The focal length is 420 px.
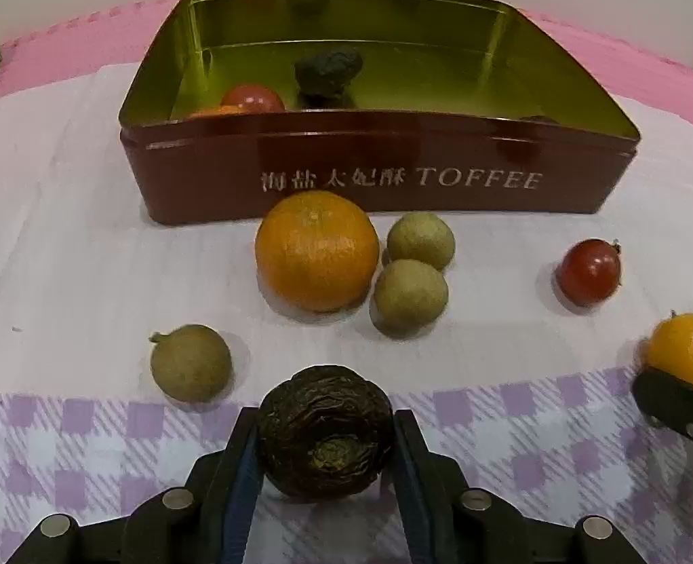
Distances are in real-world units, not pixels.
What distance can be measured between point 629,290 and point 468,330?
0.097 metres

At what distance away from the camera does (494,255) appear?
0.567ft

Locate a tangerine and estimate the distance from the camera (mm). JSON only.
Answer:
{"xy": [318, 251], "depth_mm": 130}

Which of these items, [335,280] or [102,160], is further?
[102,160]

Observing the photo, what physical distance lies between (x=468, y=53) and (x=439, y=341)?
0.826 feet

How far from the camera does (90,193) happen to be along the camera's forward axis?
0.175 m

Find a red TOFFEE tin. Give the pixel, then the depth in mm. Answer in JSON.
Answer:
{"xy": [378, 178], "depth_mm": 162}

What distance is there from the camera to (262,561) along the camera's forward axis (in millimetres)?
102

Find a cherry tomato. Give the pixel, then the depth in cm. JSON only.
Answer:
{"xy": [589, 271], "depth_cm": 14.8}

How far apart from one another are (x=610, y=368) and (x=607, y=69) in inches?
13.80

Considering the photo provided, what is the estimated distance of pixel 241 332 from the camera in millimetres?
143

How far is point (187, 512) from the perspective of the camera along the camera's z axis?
0.069 metres

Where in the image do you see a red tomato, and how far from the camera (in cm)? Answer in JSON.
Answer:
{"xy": [253, 96], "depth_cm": 18.0}

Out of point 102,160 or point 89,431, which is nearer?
point 89,431

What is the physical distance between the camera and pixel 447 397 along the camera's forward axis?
136mm

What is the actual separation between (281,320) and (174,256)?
0.053m

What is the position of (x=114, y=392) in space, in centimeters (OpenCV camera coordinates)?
(-8.0, 3.7, 12.5)

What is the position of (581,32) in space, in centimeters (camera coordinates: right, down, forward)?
(27.8, -29.6, 37.2)

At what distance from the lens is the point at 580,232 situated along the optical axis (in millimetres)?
188

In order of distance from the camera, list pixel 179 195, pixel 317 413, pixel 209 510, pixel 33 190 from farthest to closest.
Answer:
pixel 33 190 > pixel 179 195 > pixel 317 413 > pixel 209 510

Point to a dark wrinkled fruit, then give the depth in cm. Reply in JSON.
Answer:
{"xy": [327, 429], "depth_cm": 10.1}

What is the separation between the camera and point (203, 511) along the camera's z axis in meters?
0.070
